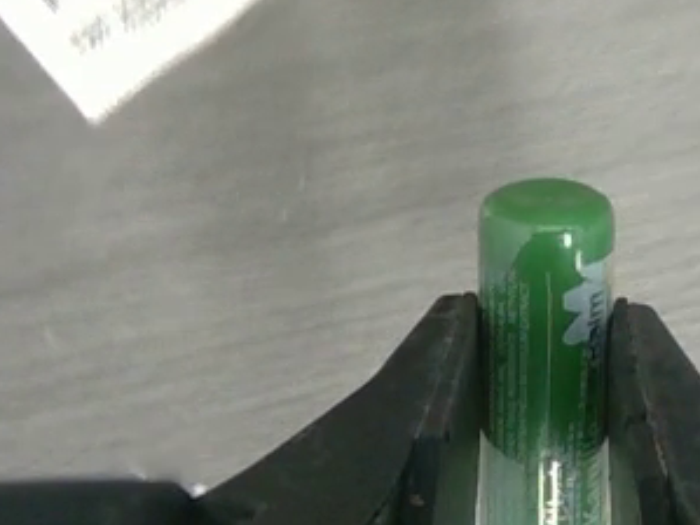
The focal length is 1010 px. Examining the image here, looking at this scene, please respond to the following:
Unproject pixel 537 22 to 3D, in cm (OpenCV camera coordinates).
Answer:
(4.5, -5.7, 23.5)

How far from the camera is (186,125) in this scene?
9.79 inches

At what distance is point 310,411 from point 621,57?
0.389ft

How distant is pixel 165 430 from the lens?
271 millimetres

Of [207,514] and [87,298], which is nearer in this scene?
[207,514]

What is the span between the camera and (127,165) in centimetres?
25.2

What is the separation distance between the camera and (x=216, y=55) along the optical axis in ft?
0.799

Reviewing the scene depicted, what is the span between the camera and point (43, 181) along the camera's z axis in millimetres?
255

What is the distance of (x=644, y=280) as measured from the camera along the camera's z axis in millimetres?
251

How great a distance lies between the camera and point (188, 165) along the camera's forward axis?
25.1cm

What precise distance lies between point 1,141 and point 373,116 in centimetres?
8.6

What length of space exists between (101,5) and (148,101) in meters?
0.054

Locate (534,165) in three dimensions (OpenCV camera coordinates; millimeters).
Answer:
(46, -24, 245)

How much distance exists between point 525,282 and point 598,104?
12.7 centimetres

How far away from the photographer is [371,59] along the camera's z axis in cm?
24.1

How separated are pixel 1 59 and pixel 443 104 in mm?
101

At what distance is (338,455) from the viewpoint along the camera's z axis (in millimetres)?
90

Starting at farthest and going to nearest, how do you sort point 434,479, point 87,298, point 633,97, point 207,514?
point 87,298, point 633,97, point 434,479, point 207,514

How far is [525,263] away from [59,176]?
15.8 centimetres

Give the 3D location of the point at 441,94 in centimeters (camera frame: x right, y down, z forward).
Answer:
(2.2, -4.0, 24.2)

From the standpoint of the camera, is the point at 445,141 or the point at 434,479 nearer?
the point at 434,479

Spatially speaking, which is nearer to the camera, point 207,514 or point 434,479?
point 207,514

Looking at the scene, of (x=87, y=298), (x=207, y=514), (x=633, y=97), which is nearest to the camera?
(x=207, y=514)
